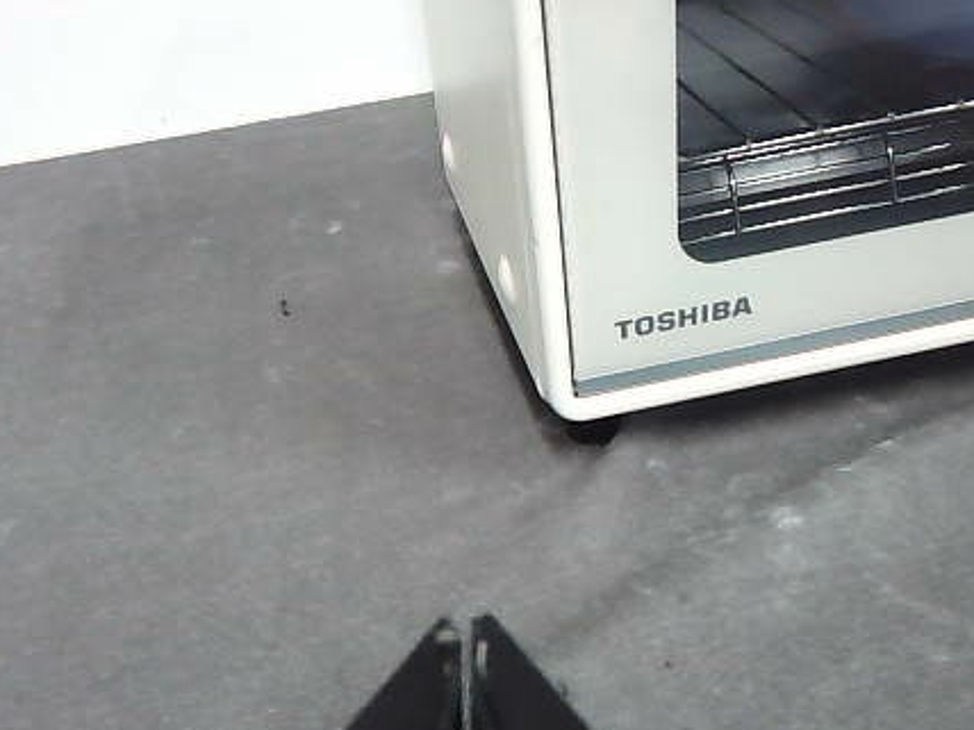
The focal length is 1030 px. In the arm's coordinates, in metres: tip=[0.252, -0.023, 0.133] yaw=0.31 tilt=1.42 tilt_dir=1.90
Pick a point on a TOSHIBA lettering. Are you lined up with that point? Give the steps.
TOSHIBA lettering: at (679, 321)
Spot straight below the gripper: below the picture
Gap right in the picture ≈ 0.055 m
Gap up in the picture ≈ 0.176 m
Picture right, in the arm's axes = (cos(yaw), sin(yaw)) = (cos(0.31), sin(0.31)) = (0.952, 0.305)
Picture up, in the arm's axes = (-sin(yaw), cos(yaw)) = (-0.305, 0.952)
Move = gap right × picture right + gap up × picture up = 0.055 × (0.952, 0.305) + 0.176 × (-0.305, 0.952) = (-0.001, 0.184) m
New position = tip + move = (0.252, -0.023) + (-0.001, 0.184) = (0.251, 0.161) m
Length of the move = √((-0.001)² + 0.184²) = 0.184 m
Lined up (within 0.02 m)? 0.184 ≥ 0.02, so no
